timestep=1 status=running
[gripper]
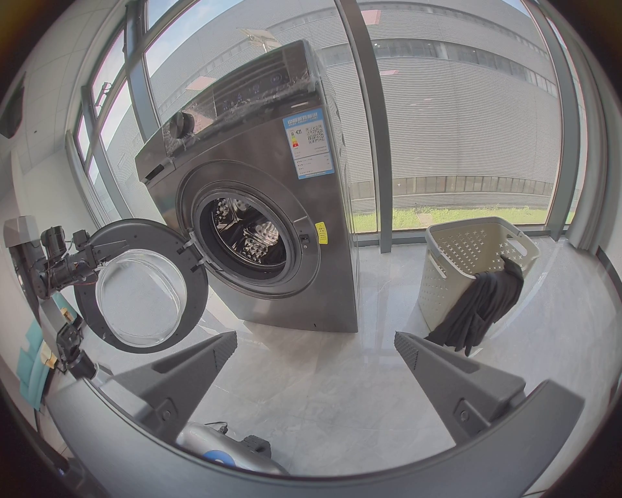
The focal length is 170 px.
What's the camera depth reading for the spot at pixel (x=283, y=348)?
644mm.
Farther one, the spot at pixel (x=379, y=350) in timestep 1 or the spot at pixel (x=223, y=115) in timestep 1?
The spot at pixel (x=379, y=350) in timestep 1.
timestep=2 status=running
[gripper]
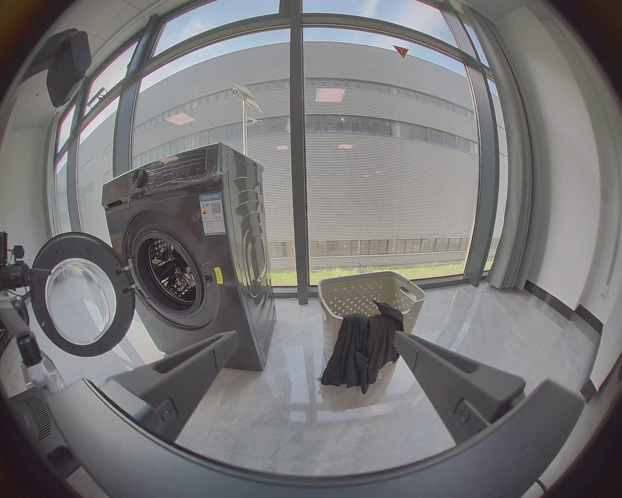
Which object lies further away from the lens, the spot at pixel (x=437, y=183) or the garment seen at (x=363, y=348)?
The spot at pixel (x=437, y=183).
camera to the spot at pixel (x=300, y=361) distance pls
682mm.
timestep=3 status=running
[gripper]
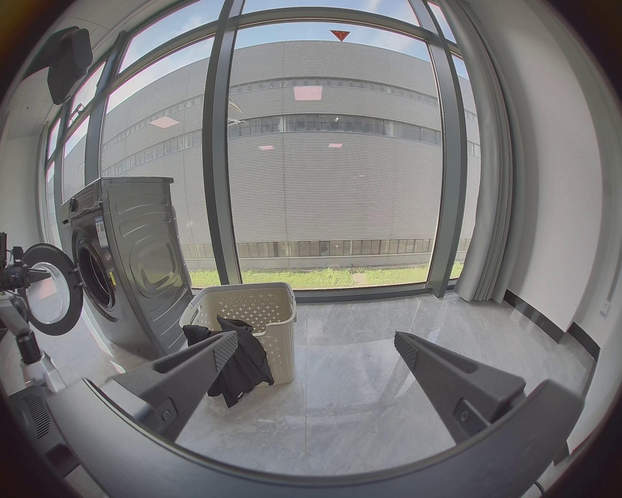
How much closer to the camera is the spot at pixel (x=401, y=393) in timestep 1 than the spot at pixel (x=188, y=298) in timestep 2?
217mm.
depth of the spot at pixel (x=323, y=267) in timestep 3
1137mm.
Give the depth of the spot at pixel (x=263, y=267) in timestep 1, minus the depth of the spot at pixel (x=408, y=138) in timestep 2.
-299mm.
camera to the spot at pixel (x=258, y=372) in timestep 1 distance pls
574mm.
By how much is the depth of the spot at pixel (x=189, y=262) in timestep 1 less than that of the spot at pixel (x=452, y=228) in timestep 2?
632mm.
